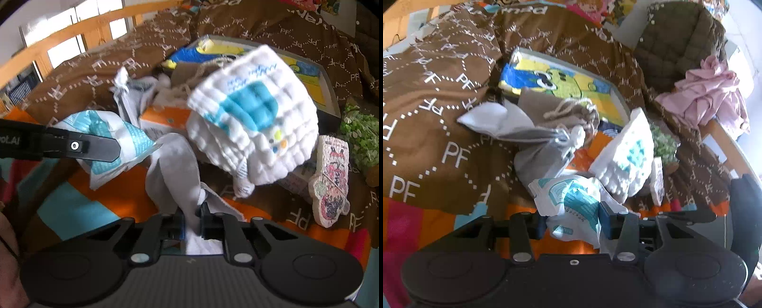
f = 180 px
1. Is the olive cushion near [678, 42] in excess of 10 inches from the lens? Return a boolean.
True
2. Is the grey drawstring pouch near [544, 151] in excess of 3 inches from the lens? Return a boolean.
True
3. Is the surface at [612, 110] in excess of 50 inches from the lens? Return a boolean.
False
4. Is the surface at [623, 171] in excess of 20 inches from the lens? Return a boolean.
False
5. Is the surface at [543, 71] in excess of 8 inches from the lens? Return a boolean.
True
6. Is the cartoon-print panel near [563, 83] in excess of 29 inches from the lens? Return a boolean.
False
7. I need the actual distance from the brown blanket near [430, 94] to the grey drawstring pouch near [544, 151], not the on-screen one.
6.6 inches.
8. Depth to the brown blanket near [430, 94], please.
6.1 inches.
